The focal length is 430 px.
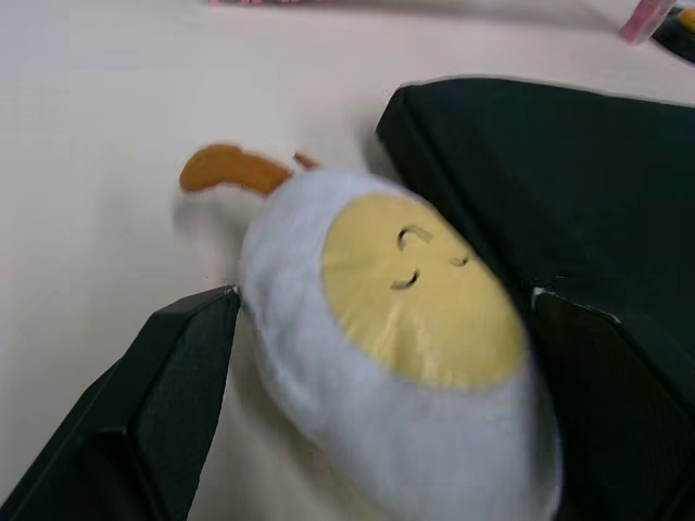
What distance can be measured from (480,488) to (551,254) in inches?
3.02

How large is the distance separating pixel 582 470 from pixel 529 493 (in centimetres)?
1.2

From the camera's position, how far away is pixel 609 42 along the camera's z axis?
427 millimetres

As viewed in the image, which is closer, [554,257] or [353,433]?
[353,433]

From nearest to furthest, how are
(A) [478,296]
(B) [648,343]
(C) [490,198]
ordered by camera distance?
(B) [648,343] < (A) [478,296] < (C) [490,198]

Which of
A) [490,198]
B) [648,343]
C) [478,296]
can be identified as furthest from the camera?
[490,198]

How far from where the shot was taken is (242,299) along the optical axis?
0.320ft

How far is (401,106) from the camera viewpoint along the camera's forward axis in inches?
6.84

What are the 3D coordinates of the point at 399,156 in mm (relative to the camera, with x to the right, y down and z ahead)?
(21, -43, 175)

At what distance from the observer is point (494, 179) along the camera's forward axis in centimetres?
14.6

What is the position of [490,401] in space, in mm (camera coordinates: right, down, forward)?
(27, 27, 81)

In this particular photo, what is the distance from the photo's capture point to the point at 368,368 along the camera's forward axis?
0.08 meters

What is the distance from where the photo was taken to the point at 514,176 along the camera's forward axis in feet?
0.48

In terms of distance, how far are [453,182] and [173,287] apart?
9.7 centimetres

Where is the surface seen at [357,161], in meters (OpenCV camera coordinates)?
(0.004, -0.040, 0.173)

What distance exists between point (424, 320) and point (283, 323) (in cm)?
2.9

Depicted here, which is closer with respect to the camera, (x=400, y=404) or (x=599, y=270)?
(x=400, y=404)

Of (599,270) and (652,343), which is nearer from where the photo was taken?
(652,343)

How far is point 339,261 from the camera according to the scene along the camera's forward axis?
0.301ft

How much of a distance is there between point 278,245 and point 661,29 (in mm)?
557

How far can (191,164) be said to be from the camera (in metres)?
0.13

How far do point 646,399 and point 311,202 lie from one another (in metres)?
0.08

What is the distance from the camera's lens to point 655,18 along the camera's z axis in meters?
0.41
